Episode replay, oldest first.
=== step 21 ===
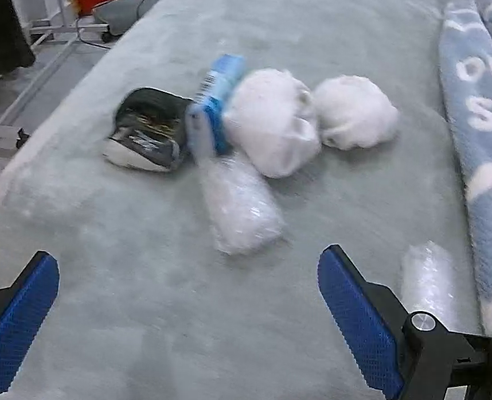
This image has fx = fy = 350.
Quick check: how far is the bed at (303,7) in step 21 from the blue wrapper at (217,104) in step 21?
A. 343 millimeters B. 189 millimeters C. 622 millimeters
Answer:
A. 343 millimeters
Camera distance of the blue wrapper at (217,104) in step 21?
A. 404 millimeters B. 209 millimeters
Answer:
B. 209 millimeters
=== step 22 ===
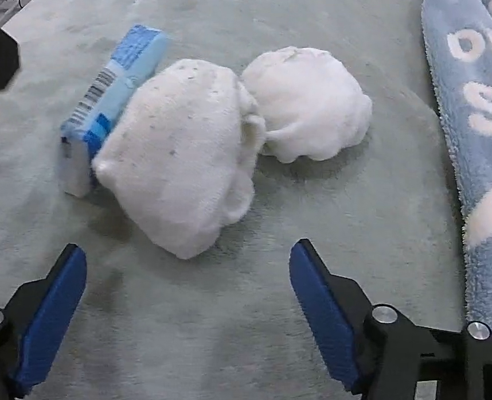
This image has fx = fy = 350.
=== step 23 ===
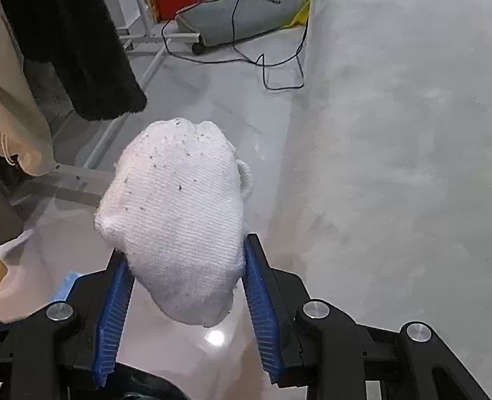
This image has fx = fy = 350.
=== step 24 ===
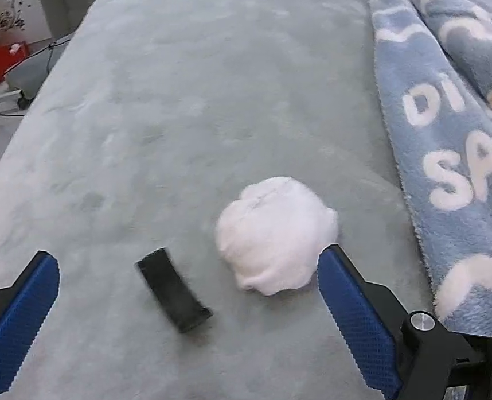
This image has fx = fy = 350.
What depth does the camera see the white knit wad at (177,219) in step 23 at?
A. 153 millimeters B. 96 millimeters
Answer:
B. 96 millimeters
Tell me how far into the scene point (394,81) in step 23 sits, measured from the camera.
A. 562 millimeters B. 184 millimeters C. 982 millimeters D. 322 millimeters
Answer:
D. 322 millimeters
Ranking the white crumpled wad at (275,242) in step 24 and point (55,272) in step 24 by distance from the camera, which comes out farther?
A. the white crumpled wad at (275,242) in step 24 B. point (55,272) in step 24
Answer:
A. the white crumpled wad at (275,242) in step 24
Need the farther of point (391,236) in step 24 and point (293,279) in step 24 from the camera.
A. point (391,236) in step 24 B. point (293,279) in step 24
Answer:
A. point (391,236) in step 24
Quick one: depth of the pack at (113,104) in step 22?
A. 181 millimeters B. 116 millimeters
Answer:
B. 116 millimeters
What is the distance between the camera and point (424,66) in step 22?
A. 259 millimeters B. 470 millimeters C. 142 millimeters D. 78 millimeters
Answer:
A. 259 millimeters
